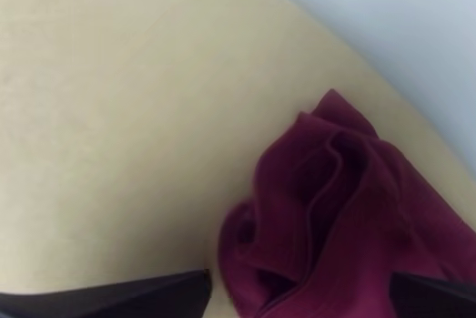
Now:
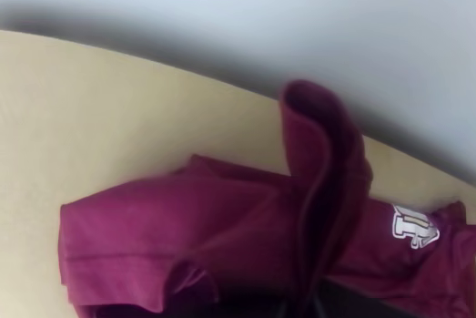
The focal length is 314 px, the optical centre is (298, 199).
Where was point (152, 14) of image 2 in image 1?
[354, 23]
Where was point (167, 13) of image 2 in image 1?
[371, 30]
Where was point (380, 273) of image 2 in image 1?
out of view
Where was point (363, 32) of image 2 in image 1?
out of view
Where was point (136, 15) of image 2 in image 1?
[336, 16]
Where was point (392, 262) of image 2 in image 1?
out of view
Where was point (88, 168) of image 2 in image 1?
hidden
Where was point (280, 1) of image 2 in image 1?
out of view
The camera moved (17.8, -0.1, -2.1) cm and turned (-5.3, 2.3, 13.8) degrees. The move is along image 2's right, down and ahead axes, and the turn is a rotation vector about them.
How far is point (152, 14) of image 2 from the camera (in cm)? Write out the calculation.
Same point in image 1: (354, 23)
Lens distortion: too large to triangulate
Depth: about 30.6 cm
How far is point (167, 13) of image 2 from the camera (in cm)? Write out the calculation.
Same point in image 1: (371, 30)
Lens distortion: too large to triangulate
Depth: about 30.9 cm
